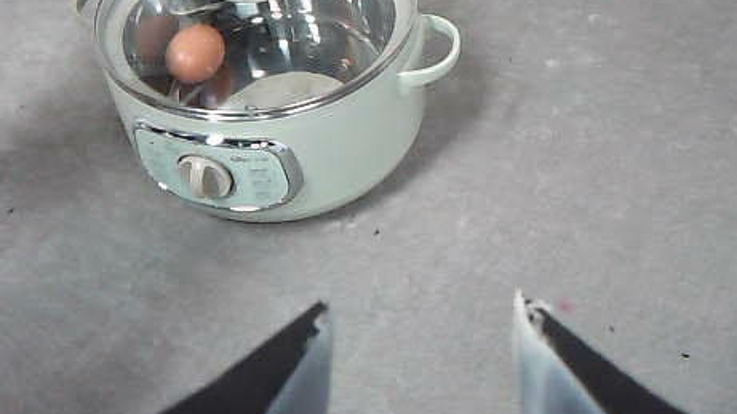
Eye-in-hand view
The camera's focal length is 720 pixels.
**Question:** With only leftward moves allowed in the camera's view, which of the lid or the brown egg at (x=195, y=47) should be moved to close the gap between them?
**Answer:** the lid

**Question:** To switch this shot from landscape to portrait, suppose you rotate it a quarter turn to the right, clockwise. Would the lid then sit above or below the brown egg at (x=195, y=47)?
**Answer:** below

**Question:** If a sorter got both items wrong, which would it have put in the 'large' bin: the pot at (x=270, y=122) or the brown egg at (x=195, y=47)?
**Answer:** the brown egg

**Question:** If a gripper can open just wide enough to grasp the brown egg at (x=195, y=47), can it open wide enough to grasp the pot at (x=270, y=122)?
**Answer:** no

